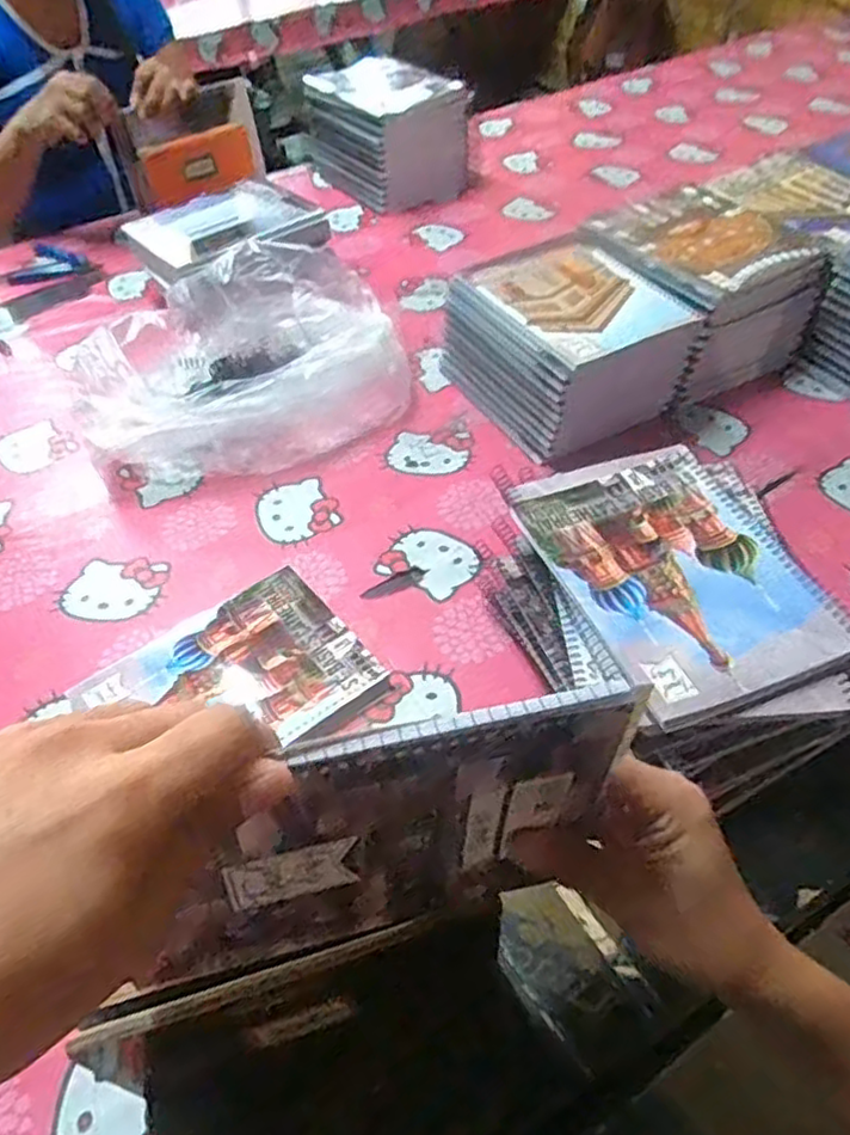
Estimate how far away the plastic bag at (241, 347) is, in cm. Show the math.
Edges: (71, 370), (412, 372)
True span ≈ 34.4 cm
Span in pixels = √((412 - 71)² + (372 - 370)²) = 341 px
Focal length ≈ 760 px
Depth = focal length · true span / span in pixels = 760 · 34.4 / 341 = 76.7 cm
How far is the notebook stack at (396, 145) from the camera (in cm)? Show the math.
Edges: (307, 134), (468, 134)
True span ≈ 23.8 cm
Span in pixels = 468 - 307 = 161 px
Depth = focal length · true span / span in pixels = 760 · 23.8 / 161 = 112.3 cm
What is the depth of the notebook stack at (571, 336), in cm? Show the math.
Edges: (453, 279), (662, 413)
True span ≈ 24.7 cm
Span in pixels = √((662 - 453)² + (413 - 279)²) = 248 px
Depth = focal length · true span / span in pixels = 760 · 24.7 / 248 = 75.7 cm
